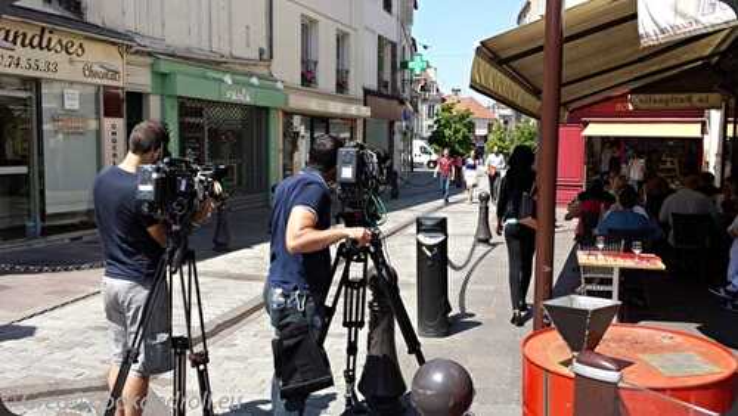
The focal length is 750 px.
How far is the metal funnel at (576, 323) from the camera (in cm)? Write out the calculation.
Opposite edges: (543, 306), (620, 306)
True size ≈ 25.7 cm
Size in the image = 620 - 543 = 77 px
Distance from the camera = focal length × true size / size in the image = 750 × 25.7 / 77 = 250.3 cm
